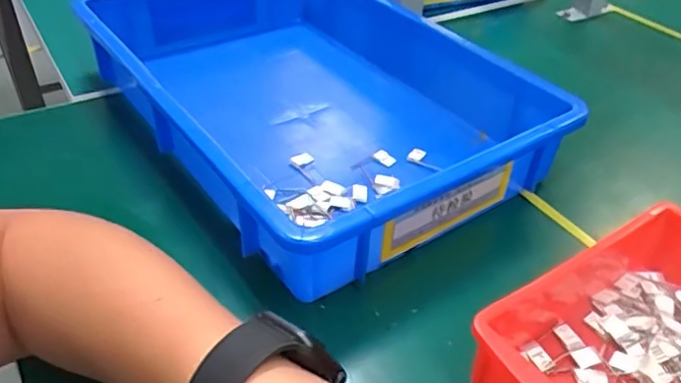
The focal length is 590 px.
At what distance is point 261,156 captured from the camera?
22.32 inches

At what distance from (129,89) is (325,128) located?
19.4 centimetres

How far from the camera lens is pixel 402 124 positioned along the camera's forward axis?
55.9 centimetres

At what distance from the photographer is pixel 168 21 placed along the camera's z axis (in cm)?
61.9

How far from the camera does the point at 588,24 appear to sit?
80.0cm

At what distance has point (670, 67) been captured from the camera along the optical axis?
2.348ft

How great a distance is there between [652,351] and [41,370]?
36.1 cm

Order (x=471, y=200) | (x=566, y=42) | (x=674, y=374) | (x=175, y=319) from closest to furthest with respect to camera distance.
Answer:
(x=175, y=319) → (x=674, y=374) → (x=471, y=200) → (x=566, y=42)

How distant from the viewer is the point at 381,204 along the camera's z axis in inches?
14.25

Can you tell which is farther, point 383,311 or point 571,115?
point 571,115

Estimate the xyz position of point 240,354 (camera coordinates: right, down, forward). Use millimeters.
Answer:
(-38, 62, 225)

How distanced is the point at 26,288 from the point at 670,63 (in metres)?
0.742

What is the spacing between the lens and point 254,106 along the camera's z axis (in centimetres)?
58.5

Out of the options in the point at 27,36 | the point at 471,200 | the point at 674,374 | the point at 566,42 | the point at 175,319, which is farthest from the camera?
the point at 27,36

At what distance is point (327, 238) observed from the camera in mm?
346

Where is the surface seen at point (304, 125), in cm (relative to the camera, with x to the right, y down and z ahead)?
(-3.4, -6.3, 55.9)

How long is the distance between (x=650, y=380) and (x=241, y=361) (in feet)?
0.853

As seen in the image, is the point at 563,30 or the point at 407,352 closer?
the point at 407,352

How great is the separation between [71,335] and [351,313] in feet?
0.571

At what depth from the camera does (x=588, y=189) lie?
55.4 cm

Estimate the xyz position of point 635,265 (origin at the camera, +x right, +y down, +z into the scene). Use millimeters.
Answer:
(210, 53, 415)

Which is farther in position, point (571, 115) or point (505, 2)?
point (505, 2)

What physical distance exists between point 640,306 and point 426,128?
237 mm
